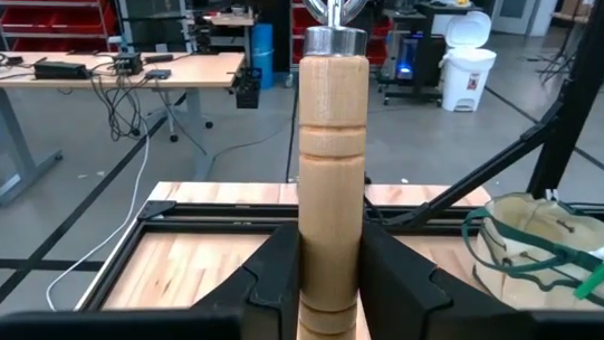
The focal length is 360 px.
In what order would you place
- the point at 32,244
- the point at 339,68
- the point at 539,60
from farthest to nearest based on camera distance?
1. the point at 539,60
2. the point at 32,244
3. the point at 339,68

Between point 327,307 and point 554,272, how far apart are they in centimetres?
46.9

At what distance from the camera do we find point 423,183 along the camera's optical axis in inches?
100.80

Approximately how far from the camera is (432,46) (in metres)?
3.765

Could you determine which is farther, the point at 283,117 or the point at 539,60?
the point at 539,60

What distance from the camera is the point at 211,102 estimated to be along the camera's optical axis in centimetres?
393.2

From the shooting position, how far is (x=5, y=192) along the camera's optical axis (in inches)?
88.51

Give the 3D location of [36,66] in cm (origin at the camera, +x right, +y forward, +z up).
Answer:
(-137.6, 184.5, 53.5)

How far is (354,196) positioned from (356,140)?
1.5 cm

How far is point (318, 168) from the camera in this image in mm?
92

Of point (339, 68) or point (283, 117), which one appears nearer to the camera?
point (339, 68)

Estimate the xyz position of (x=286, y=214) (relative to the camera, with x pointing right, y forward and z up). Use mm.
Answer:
(-31, 721, -88)

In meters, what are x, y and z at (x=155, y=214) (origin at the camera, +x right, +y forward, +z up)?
(-0.286, 0.699, -0.086)

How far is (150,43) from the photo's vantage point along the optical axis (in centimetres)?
284.6

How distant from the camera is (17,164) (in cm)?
240.1

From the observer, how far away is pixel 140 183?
8.158 feet

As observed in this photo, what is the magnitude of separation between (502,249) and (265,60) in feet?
12.793

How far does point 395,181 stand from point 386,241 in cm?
256.2

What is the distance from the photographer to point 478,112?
3.831 meters

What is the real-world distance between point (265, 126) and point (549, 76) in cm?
383.6

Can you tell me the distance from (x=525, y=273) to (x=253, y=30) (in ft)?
12.811

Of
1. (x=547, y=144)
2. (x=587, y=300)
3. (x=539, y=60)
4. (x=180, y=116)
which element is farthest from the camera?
(x=539, y=60)

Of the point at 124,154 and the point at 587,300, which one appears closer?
the point at 587,300
